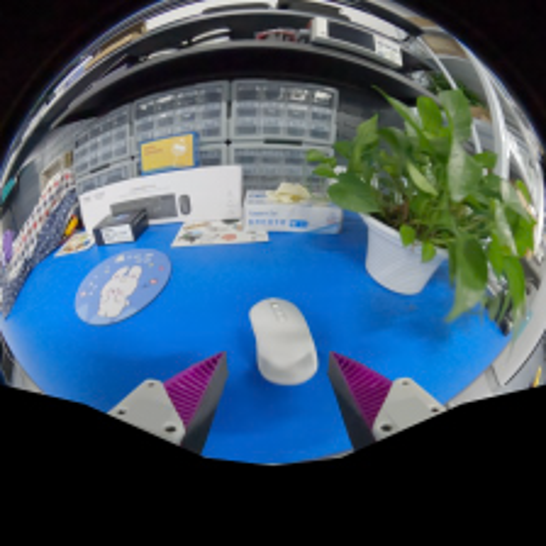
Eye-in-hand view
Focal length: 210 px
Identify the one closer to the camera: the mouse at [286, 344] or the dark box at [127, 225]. Pretty sure it's the mouse.
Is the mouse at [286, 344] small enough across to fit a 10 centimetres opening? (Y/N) Y
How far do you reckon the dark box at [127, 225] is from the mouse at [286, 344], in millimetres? My estimate is 439 millimetres.
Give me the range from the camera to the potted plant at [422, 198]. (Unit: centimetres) It's about 20.7 centimetres away.
